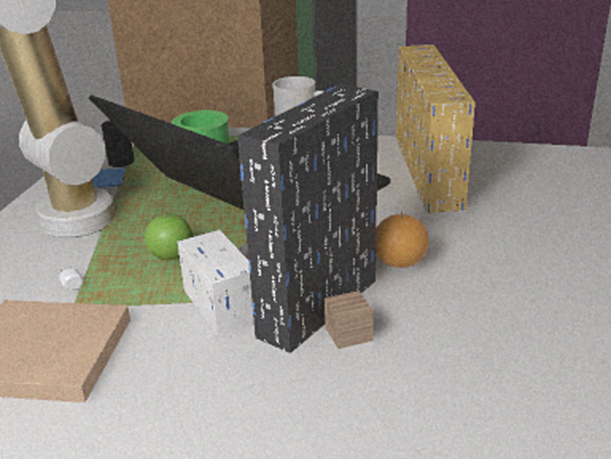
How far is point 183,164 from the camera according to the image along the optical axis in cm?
124.7

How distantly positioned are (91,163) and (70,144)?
0.156 ft

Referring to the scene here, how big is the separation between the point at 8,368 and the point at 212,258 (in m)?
0.276

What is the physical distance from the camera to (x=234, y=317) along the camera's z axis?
0.966 metres

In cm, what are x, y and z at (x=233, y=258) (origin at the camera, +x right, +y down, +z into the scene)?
(-9.2, 3.7, 97.6)

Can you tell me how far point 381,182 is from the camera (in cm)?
131.2

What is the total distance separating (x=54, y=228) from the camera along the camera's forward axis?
119.8 centimetres

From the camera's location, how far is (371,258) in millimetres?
1037

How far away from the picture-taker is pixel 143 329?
987 mm

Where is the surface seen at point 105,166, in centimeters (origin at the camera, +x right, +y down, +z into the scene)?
(-37.6, -11.8, 145.0)

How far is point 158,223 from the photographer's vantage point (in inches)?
43.49

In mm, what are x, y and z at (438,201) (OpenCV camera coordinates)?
(211, -44, 1231)

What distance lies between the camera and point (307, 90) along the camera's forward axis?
1453 millimetres

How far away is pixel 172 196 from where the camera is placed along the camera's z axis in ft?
4.337

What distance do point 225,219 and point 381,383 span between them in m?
0.466
